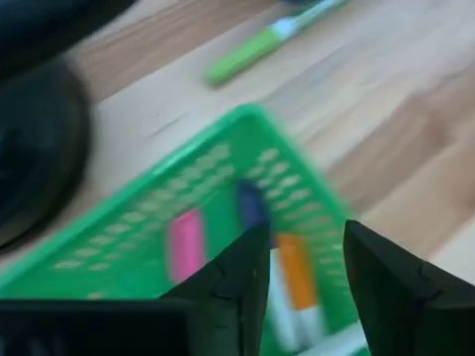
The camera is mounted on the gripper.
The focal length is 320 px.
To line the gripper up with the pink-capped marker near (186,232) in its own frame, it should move 2.2 in left and 0.9 in down.
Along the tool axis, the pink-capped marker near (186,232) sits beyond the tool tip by 1.7 in.
